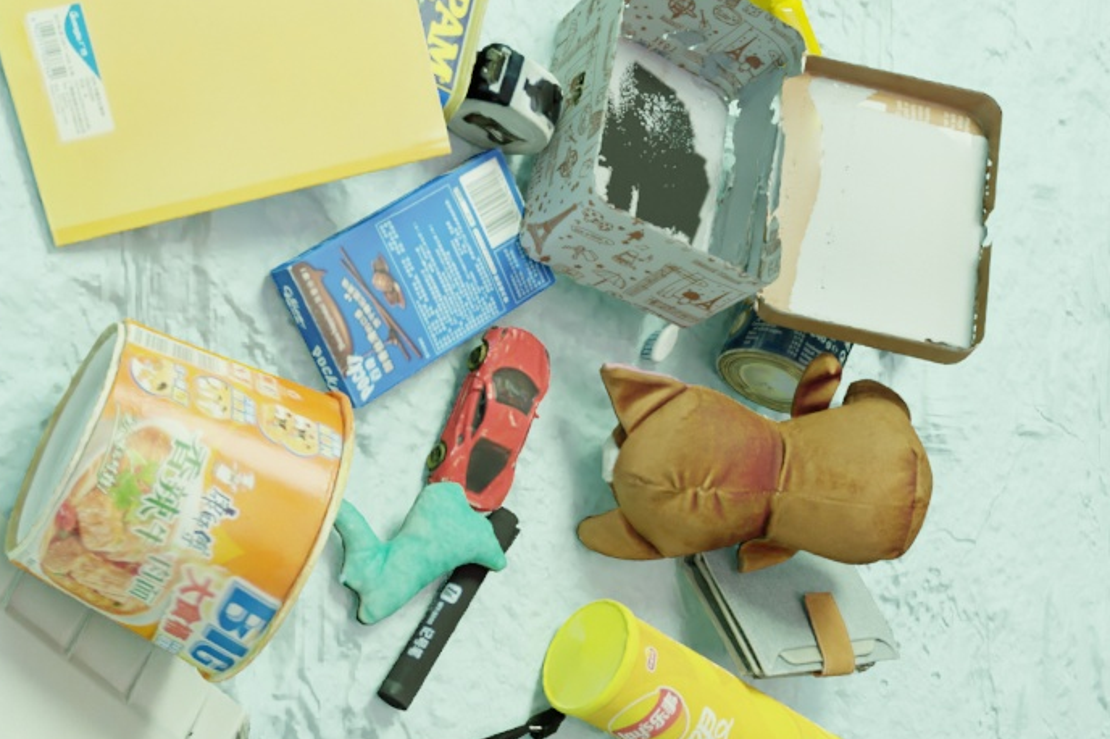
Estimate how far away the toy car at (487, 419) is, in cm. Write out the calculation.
Edge pixels: (532, 333), (466, 498)
Real size parallel to the image plane ≈ 10.0 cm
Size in pixels = √((532 - 466)² + (498 - 333)²) = 178 px
Focal length ≈ 1480 px
Distance = focal length · real size / size in pixels = 1480 · 10.0 / 178 = 83.1 cm
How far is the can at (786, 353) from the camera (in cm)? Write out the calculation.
Edge pixels: (732, 318), (846, 362)
Real size parallel to the image plane ≈ 7.7 cm
Size in pixels = √((846 - 732)² + (362 - 318)²) = 122 px
Distance = focal length · real size / size in pixels = 1480 · 7.7 / 122 = 93.4 cm
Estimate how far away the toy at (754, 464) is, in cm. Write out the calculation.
Edge pixels: (580, 522), (927, 509)
Real size parallel to the image plane ≈ 20.6 cm
Size in pixels = √((927 - 580)² + (522 - 509)²) = 347 px
Distance = focal length · real size / size in pixels = 1480 · 20.6 / 347 = 87.9 cm
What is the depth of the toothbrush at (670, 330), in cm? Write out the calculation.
Edge pixels: (796, 109), (796, 361)
Real size parallel to the image plane ≈ 15.6 cm
Size in pixels = 361 - 109 = 252 px
Distance = focal length · real size / size in pixels = 1480 · 15.6 / 252 = 91.6 cm
